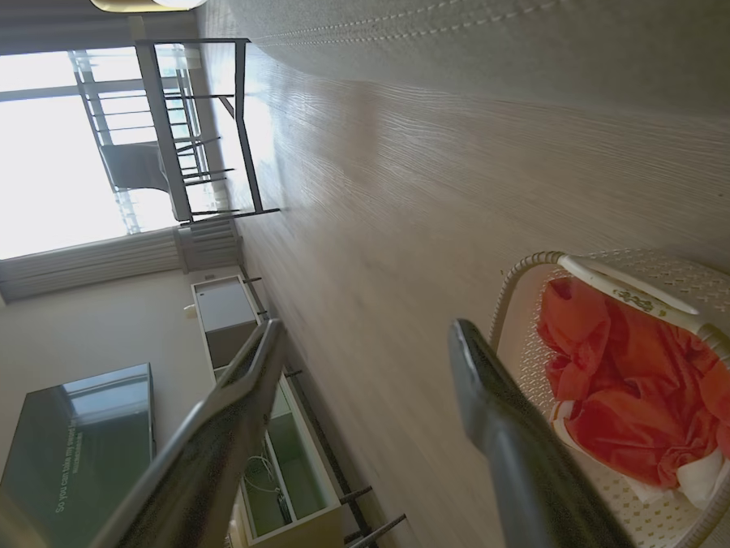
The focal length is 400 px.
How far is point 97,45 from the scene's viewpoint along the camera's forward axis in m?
2.720

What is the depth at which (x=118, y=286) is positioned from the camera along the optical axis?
3.477 metres

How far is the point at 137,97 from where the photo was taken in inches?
121.50

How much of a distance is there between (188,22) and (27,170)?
174.6 cm

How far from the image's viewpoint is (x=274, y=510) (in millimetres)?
1648

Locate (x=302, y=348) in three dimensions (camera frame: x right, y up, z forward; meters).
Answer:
(-0.329, -0.395, 2.131)

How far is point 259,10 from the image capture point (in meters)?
0.313

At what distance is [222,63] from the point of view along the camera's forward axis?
7.069 feet

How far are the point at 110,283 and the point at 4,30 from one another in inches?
78.24

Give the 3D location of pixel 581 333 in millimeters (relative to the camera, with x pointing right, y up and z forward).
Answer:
(206, -56, 380)

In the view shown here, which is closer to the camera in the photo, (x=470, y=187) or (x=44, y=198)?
(x=470, y=187)

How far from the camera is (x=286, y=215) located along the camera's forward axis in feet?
5.750

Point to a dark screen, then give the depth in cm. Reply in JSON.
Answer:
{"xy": [73, 455], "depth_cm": 226.4}

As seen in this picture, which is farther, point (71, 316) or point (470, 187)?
point (71, 316)

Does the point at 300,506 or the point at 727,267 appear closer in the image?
the point at 727,267

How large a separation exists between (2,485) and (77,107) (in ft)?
8.425

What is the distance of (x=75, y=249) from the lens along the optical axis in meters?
3.305

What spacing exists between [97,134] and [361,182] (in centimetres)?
305.3
